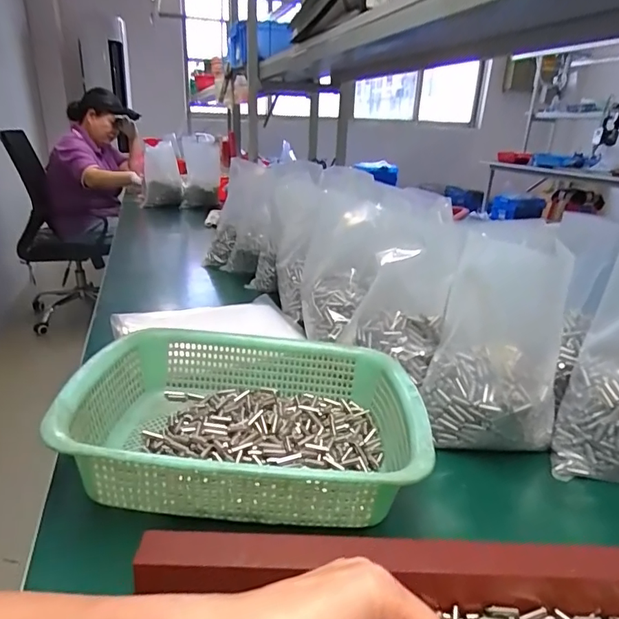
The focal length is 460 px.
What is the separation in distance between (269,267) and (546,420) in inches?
21.15

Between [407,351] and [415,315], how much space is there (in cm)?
4.9

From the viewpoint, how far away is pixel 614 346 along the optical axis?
0.452 m

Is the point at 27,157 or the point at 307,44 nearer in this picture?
the point at 307,44

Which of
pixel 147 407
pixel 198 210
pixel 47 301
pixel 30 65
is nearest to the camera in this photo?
pixel 147 407

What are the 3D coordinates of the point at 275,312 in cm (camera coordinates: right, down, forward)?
(-5.5, 0.5, 74.2)

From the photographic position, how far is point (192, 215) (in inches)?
64.47

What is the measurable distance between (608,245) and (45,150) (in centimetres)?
237.7

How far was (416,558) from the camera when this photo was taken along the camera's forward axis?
303 mm

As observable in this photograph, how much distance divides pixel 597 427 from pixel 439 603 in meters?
0.237

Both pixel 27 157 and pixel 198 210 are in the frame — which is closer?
pixel 198 210

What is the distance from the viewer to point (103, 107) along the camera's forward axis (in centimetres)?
204.7

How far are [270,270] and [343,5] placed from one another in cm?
48.9

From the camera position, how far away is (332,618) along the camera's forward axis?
213mm

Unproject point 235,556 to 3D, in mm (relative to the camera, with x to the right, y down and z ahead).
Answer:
(-47, 157, 294)

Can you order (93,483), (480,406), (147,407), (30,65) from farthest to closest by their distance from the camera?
(30,65), (147,407), (480,406), (93,483)

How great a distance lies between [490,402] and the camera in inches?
17.03

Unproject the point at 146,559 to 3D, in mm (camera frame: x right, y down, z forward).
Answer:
(-101, 155, 287)

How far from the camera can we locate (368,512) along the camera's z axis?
0.353 m

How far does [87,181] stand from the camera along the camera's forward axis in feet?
6.680

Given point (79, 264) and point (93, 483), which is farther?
point (79, 264)

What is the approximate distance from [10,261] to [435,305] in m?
2.258

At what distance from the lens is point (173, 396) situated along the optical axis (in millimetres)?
507
